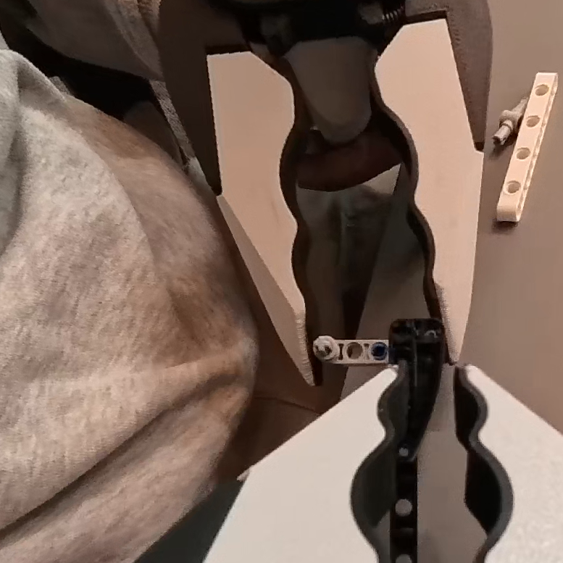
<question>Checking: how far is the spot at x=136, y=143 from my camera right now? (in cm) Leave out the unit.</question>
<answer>32.4</answer>
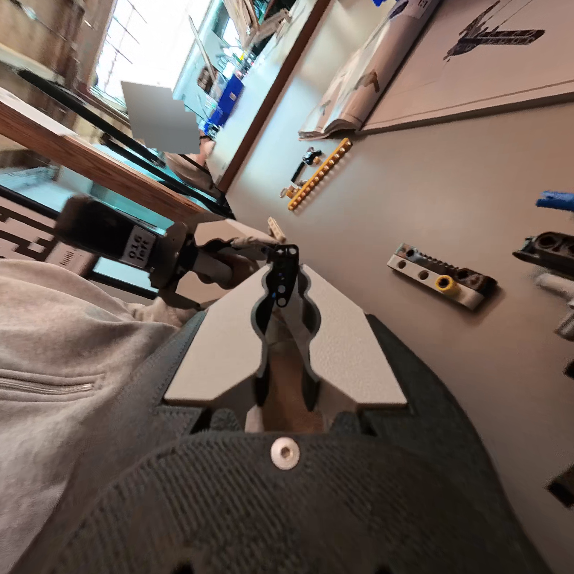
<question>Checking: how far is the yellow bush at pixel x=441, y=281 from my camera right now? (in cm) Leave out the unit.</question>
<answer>11.5</answer>
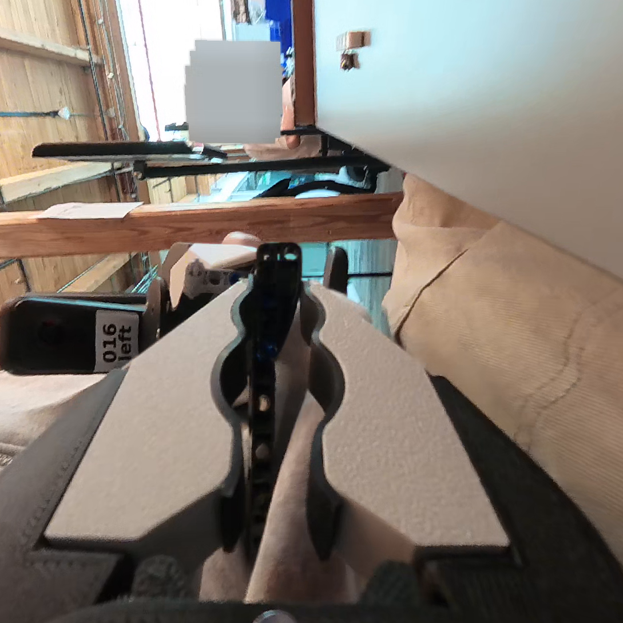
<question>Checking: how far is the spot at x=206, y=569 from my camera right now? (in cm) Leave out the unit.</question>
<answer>13.5</answer>
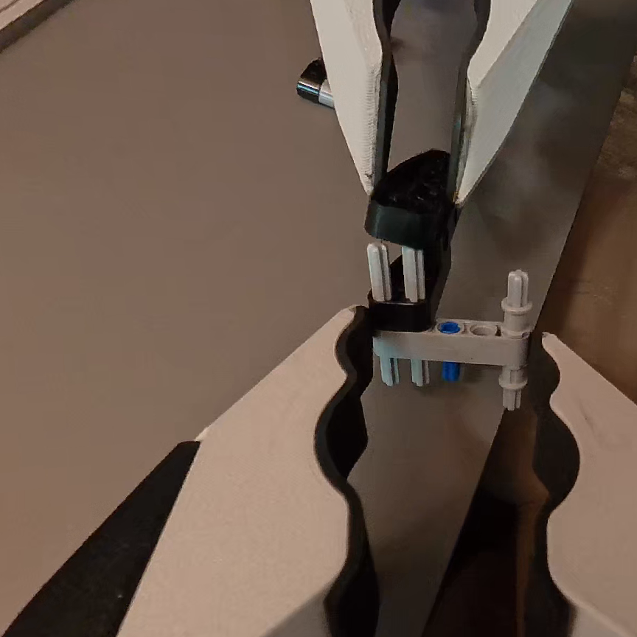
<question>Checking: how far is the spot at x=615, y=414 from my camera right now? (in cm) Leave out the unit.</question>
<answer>9.0</answer>
